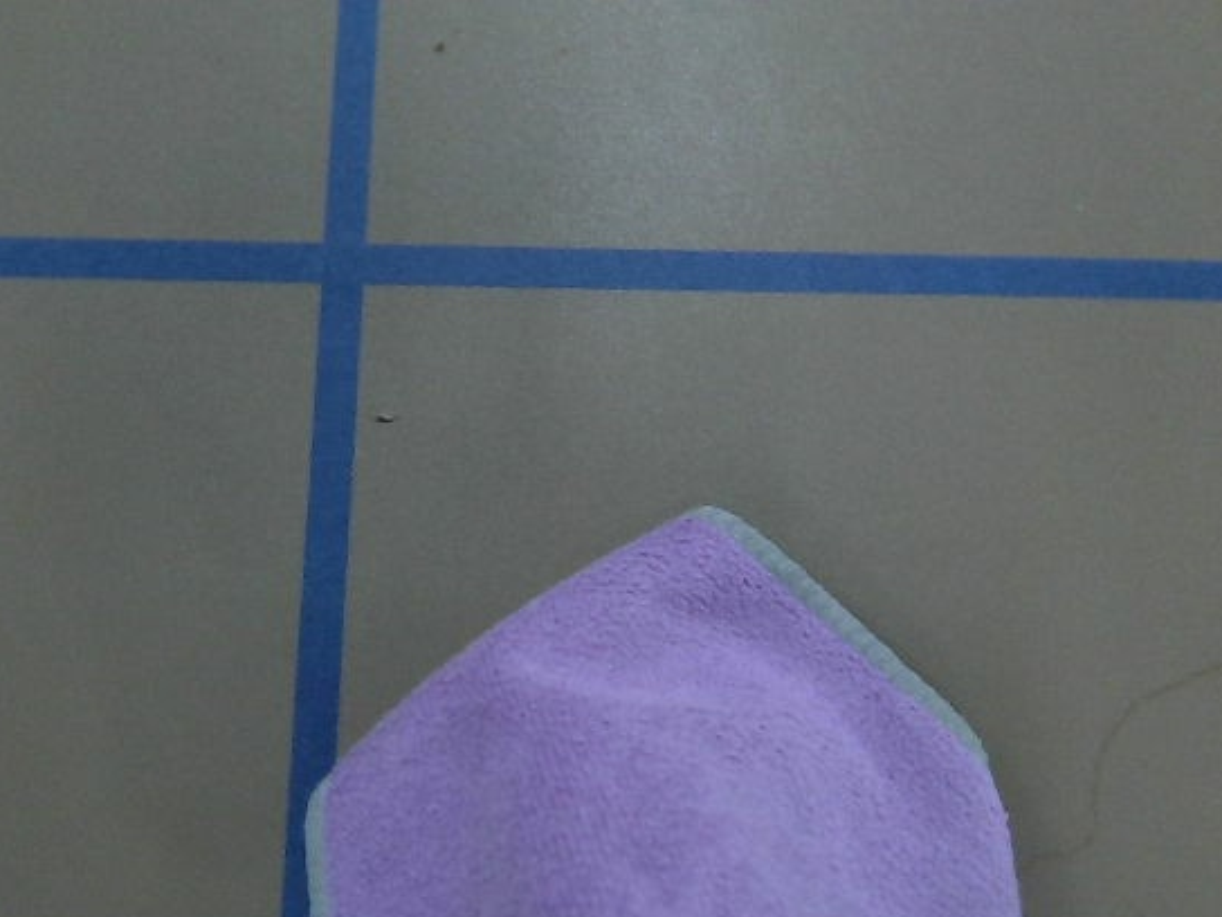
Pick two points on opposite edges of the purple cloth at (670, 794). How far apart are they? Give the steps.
Physical size ≈ 14.2 cm
Edge pixels: (317, 794), (996, 794)
Size in the image = 996 − 317 = 679 px
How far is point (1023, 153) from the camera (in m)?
0.255
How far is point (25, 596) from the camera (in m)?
0.234
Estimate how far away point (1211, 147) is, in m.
0.256
